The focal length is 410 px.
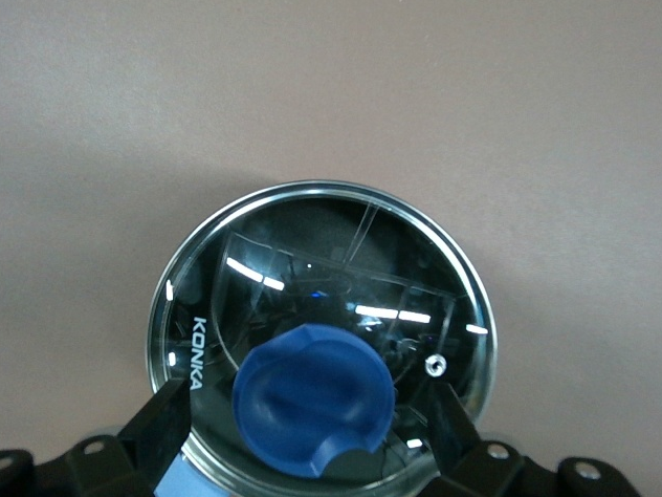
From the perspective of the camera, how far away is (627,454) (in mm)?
297

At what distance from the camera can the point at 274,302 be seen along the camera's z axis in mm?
201

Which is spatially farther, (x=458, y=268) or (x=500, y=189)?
(x=500, y=189)

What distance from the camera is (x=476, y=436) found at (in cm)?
11.5

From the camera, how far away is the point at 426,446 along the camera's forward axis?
19.6 cm

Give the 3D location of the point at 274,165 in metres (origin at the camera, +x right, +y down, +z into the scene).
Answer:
(-0.038, -0.056, 0.275)

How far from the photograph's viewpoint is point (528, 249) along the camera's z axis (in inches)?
11.06

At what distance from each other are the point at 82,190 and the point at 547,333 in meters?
0.340

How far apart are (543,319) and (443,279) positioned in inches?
5.36

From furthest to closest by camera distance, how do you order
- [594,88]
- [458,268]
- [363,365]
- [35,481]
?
[594,88]
[458,268]
[363,365]
[35,481]

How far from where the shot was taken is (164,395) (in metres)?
0.134

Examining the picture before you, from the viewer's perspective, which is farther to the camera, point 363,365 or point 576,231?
point 576,231

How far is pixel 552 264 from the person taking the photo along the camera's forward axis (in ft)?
0.926

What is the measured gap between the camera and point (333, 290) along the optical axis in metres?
0.202

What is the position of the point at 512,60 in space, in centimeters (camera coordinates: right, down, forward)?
(12.1, -12.5, 26.7)

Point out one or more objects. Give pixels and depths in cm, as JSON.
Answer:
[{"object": "blue knob", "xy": [310, 405], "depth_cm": 15.7}]

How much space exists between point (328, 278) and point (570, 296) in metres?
0.191

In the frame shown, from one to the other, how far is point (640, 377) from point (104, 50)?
43.8 centimetres
